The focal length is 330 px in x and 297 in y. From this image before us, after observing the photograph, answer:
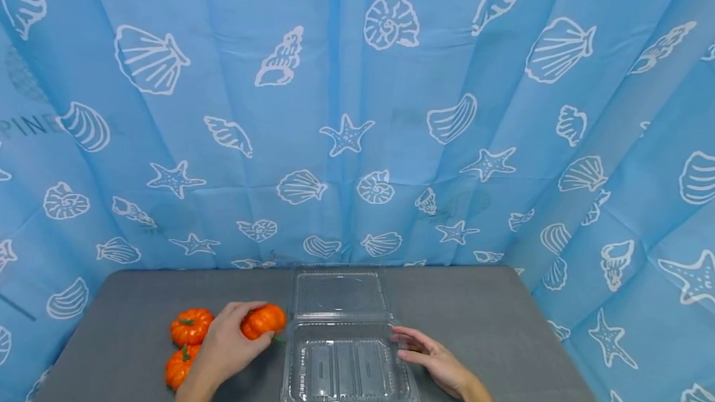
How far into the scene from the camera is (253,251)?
77.1 cm

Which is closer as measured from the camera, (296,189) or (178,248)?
(296,189)

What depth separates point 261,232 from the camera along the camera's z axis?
0.724m

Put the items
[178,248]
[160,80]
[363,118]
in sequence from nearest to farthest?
[160,80] < [363,118] < [178,248]

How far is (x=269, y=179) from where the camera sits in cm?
62.6

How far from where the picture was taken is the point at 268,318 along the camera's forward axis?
0.557 metres

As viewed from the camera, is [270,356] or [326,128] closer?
[326,128]

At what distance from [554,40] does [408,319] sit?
2.001 feet

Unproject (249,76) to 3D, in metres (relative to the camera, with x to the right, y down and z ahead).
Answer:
(-0.160, -0.205, 0.480)

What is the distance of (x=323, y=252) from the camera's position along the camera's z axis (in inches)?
31.10

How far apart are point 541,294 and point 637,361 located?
0.740 ft

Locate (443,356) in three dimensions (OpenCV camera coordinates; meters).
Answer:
(0.148, 0.299, 0.585)

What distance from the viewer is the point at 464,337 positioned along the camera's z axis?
27.72 inches

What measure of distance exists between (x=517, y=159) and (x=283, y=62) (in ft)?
1.538

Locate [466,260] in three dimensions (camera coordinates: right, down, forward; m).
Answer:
(0.275, 0.166, 0.859)

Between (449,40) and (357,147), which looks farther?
(357,147)

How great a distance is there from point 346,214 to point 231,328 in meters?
0.333

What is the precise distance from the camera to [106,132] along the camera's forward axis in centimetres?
51.5

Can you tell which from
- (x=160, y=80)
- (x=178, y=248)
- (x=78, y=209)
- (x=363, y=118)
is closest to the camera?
(x=160, y=80)

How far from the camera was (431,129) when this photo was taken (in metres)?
0.574

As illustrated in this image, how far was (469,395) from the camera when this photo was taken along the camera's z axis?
0.529m

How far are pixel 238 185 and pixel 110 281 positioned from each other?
0.480 meters

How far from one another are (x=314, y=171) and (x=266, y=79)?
205 mm
